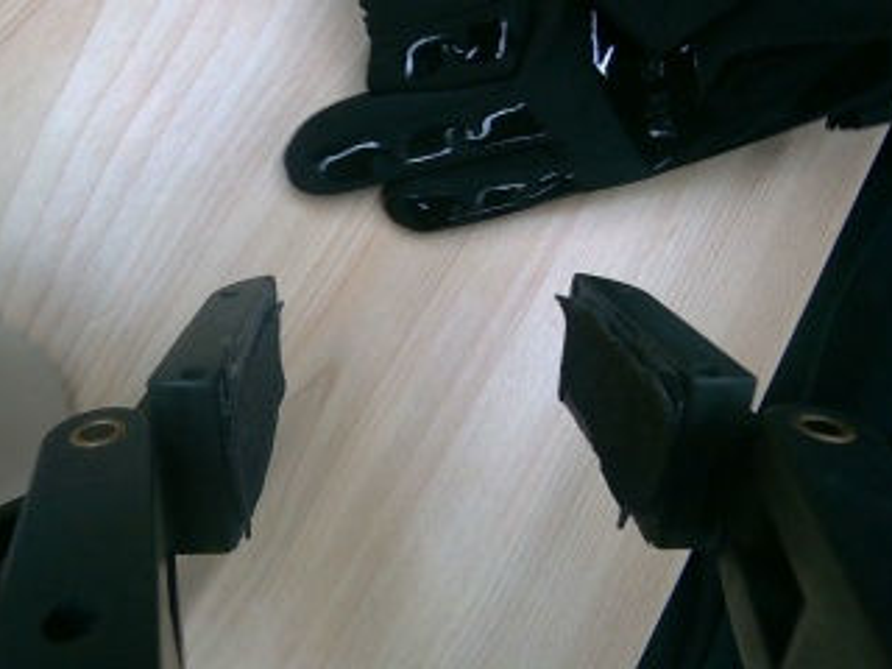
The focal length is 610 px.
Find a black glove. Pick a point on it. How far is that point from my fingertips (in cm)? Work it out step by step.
Where the fingertips would meet: pixel (411, 308), depth ≈ 10.8 cm
Black glove: pixel (539, 101), depth ≈ 18.1 cm
Forward = object depth − fingertip depth = 18.1 − 10.8 = 7.3 cm
Right of the fingertips ≈ 4.2 cm
Down from the fingertips ≈ -6.5 cm
Total distance = √(forward² + right² + down²) = √(7.3² + 4.2² + (-6.5)²) = 10.6 cm
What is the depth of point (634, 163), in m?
0.183
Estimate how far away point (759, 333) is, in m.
0.200
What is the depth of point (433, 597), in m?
0.176
